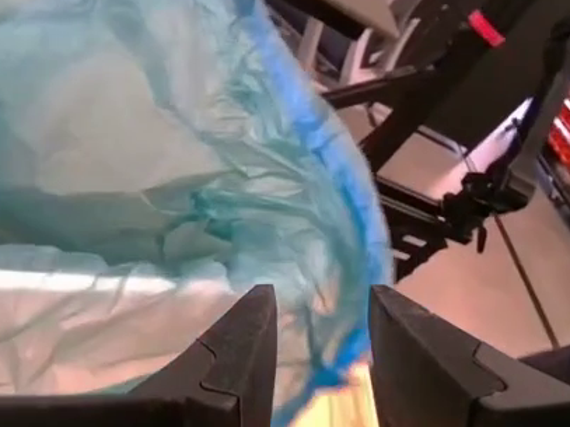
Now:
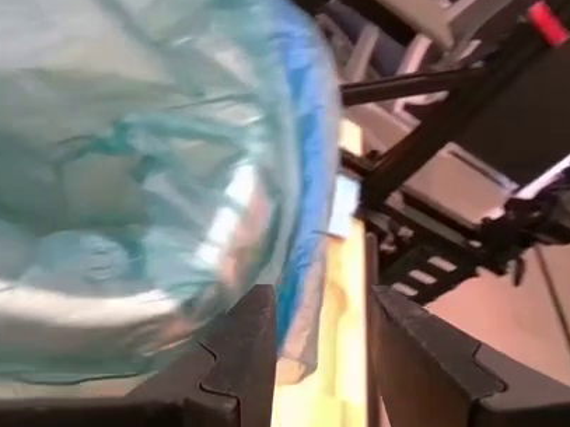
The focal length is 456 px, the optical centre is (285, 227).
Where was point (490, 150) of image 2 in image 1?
[439, 119]
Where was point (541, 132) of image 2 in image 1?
[483, 96]
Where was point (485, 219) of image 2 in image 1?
[446, 195]
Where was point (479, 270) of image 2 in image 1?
[447, 242]
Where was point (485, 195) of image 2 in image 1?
[438, 162]
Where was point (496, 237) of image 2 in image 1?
[458, 210]
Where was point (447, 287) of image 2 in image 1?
[420, 261]
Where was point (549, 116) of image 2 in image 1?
[489, 81]
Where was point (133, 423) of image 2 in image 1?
on the gripper
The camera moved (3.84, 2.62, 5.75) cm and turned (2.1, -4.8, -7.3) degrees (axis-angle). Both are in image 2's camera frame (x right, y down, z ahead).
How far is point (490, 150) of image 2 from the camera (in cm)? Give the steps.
In image 1: (439, 119)
Lens distortion: small
With the camera's turn undone = (439, 119) rotated by (-2.1, 4.8, 7.3) degrees = (493, 157)
Parallax in y = 157 − 150 = 7 px, too small to triangulate
Depth by eye ≈ 269.5 cm
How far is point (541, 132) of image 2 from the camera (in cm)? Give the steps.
In image 1: (483, 96)
Lens distortion: small
With the camera's turn undone = (483, 96) rotated by (-2.1, 4.8, 7.3) degrees = (543, 138)
Parallax in y = 138 − 132 = 6 px, too small to triangulate
Depth by eye ≈ 255.7 cm
